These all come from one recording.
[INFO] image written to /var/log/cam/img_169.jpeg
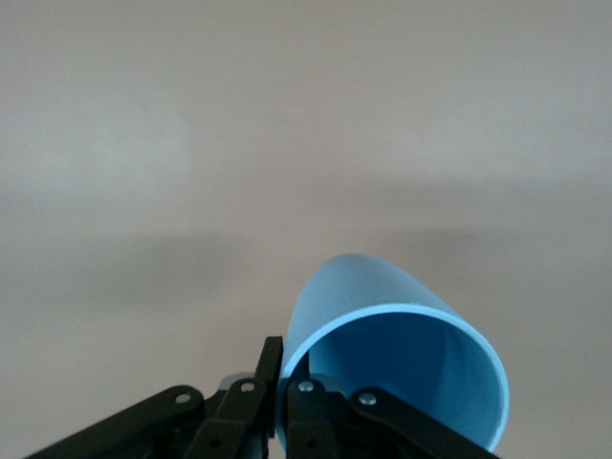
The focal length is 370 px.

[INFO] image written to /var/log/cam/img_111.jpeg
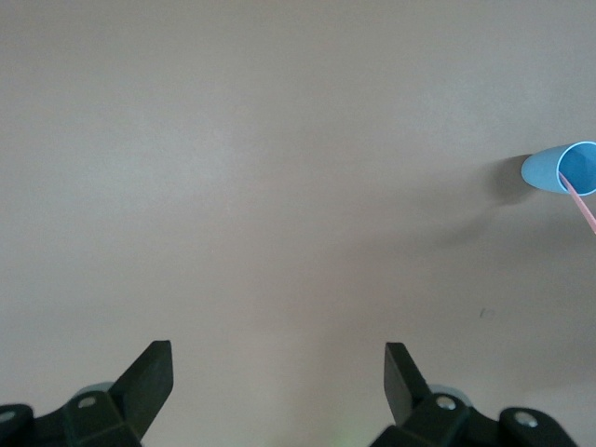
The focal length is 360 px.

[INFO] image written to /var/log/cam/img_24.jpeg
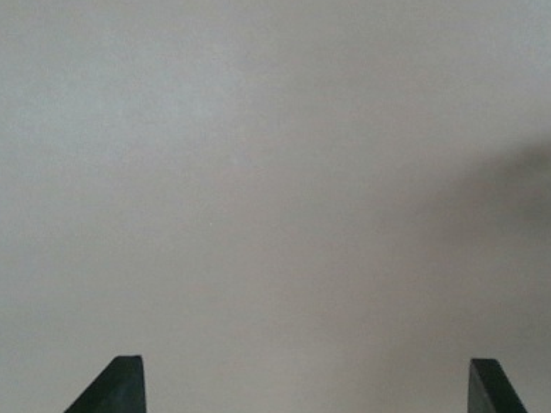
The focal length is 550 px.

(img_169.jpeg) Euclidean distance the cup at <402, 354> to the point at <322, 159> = 244 mm
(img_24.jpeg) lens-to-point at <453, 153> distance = 616 mm
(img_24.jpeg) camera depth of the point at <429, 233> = 634 mm
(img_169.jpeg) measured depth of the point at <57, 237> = 381 mm
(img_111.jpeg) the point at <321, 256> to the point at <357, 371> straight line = 229 mm
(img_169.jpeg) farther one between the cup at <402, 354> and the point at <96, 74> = The point at <96, 74>
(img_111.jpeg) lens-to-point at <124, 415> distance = 114 mm
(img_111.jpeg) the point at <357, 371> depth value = 669 mm
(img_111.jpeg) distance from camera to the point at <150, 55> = 582 mm
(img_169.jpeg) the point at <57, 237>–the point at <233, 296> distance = 191 mm
